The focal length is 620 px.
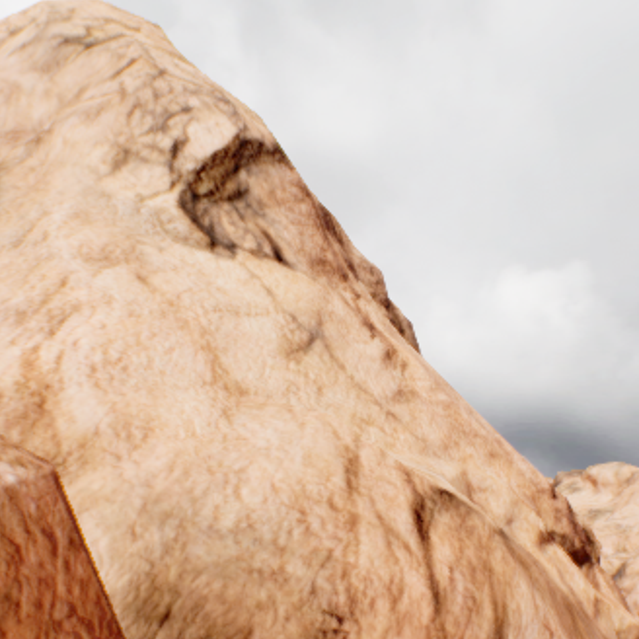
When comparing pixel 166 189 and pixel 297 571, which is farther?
pixel 166 189

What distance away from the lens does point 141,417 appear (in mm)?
5070

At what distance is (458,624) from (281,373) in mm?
3270

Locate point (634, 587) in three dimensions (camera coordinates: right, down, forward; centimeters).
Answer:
(1831, 1557, 3297)

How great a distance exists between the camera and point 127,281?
673 centimetres

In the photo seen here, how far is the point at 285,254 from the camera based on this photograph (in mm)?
9051

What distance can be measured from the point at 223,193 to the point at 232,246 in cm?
121

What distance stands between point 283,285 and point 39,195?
9.75 ft

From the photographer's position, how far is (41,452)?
15.1ft

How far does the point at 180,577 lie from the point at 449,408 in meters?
5.21

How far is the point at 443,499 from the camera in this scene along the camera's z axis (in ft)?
18.1

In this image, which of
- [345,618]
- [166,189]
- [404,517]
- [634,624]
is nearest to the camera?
[345,618]

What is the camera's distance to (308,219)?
1036 centimetres

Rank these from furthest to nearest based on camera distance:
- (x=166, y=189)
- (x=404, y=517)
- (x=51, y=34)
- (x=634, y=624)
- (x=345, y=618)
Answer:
(x=51, y=34)
(x=166, y=189)
(x=634, y=624)
(x=404, y=517)
(x=345, y=618)

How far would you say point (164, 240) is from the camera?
7.90 metres

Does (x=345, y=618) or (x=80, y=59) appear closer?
(x=345, y=618)

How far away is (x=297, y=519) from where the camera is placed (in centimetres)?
475

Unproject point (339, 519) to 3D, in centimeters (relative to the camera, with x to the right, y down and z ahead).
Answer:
(17, 164, 489)

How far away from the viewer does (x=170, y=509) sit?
4.53 meters

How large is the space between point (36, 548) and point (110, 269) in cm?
444

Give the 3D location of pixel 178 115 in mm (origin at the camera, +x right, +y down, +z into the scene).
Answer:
(-2028, -2906, 9971)

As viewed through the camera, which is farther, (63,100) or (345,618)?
(63,100)

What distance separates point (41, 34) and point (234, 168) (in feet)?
13.2
